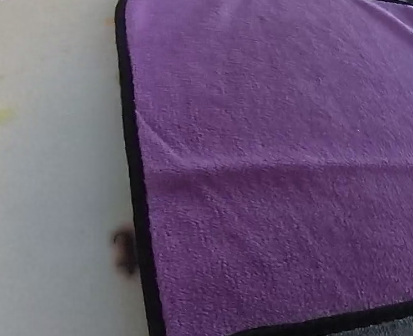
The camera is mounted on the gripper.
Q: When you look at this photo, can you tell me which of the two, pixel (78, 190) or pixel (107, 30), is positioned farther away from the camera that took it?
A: pixel (107, 30)
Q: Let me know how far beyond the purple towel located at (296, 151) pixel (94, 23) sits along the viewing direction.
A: 0.042 metres
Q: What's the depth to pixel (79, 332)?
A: 0.166 metres
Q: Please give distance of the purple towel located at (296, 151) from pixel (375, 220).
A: 0.059 metres
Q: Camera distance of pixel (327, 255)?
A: 0.199 metres
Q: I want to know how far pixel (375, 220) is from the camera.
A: 0.216 metres
